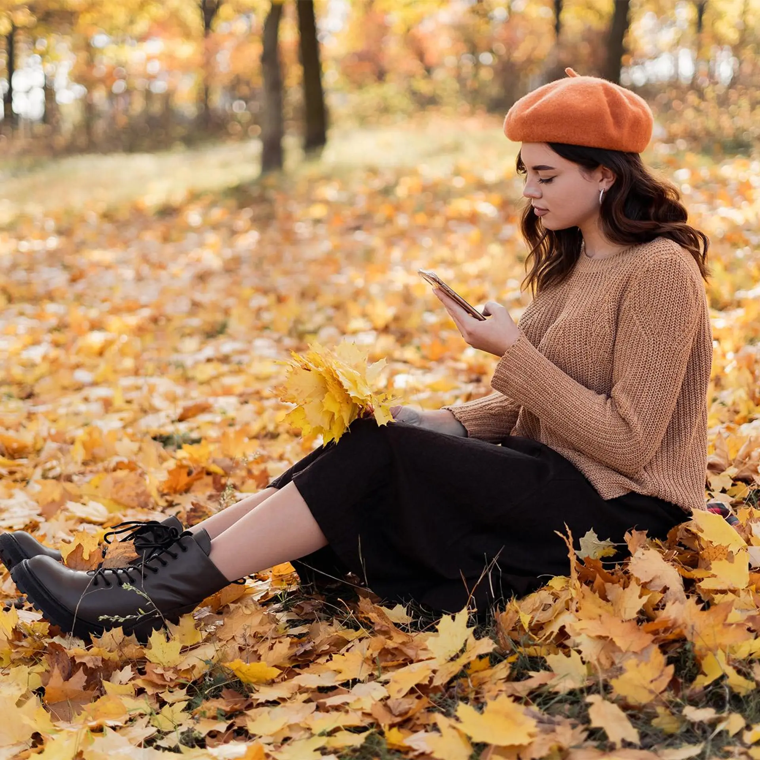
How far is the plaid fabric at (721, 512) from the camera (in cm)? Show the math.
Edges: (707, 504), (738, 523)
Real size ≈ 10.5 cm
Size in the image = √((738 − 707)² + (523 − 504)²) = 36 px
Focal length ≈ 880 px
Distance = focal length × real size / size in the image = 880 × 10.5 / 36 = 256.7 cm
